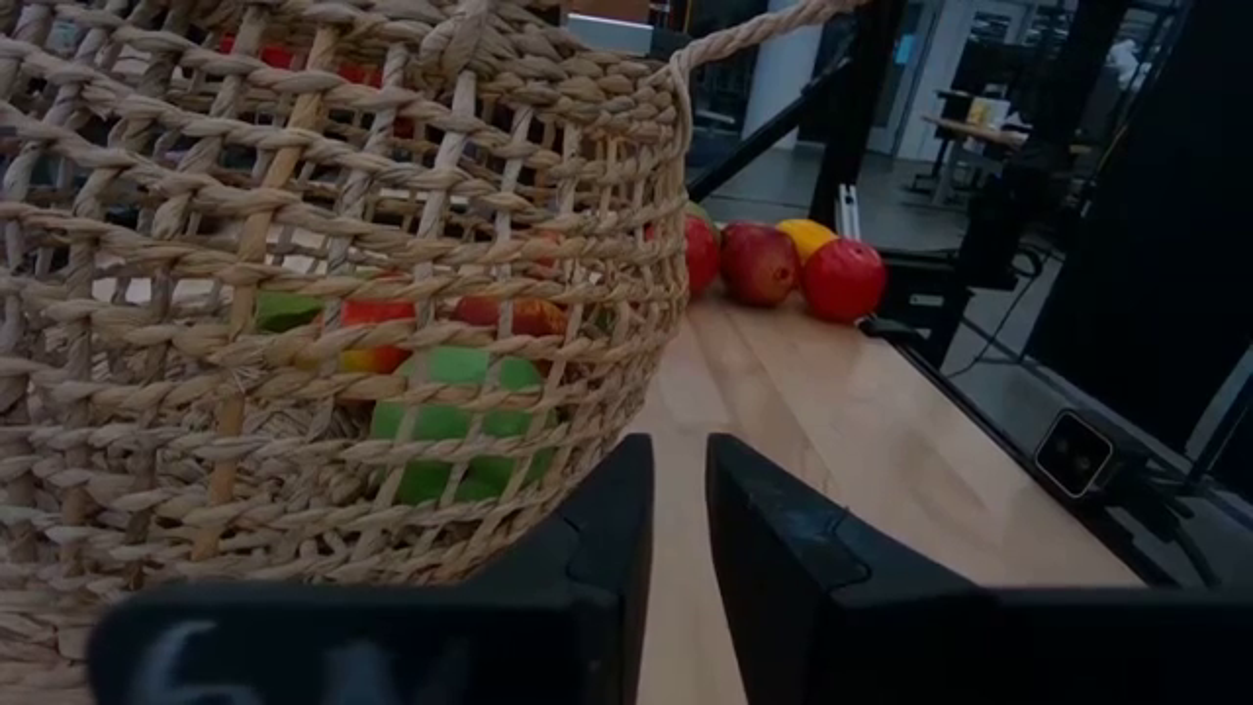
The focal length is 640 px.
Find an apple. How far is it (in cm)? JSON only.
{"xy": [758, 251], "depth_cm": 63.0}
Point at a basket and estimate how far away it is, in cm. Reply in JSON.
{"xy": [345, 275], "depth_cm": 10.8}
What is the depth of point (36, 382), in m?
0.107
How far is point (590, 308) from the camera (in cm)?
13.4
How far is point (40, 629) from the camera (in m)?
0.121
